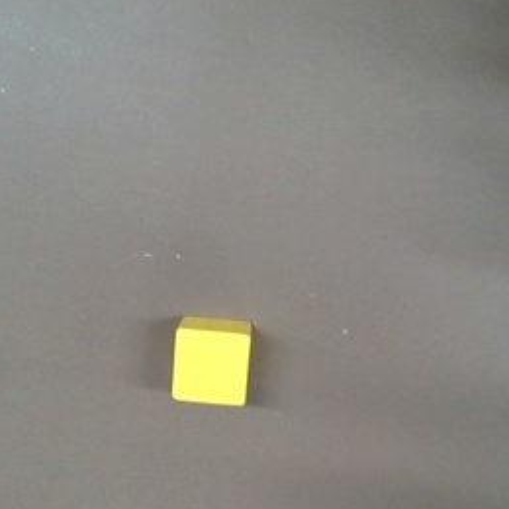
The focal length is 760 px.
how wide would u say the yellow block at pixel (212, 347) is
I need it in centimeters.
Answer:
About 4.8 cm
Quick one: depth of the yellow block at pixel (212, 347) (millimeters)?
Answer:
About 503 mm
